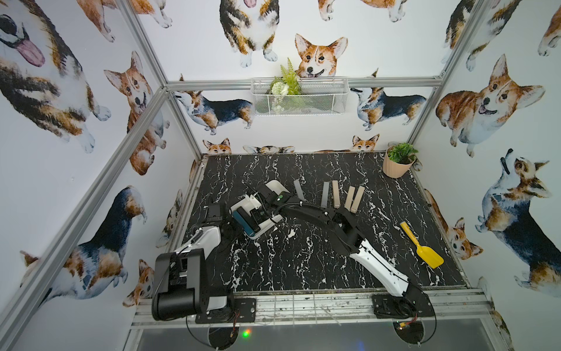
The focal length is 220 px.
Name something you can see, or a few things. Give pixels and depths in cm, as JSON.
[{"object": "potted green plant", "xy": [399, 158], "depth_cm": 103.2}, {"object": "yellow plastic shovel", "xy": [425, 252], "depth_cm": 88.1}]
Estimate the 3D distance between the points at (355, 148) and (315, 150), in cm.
23.4
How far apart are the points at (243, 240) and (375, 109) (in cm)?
87.4
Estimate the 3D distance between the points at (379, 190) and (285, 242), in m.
0.534
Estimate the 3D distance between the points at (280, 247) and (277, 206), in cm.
24.7
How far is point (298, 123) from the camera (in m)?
1.131
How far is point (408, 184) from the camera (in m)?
1.109
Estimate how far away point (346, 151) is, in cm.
128.3
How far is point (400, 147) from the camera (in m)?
1.035
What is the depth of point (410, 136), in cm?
119.8
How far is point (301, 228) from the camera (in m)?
0.953
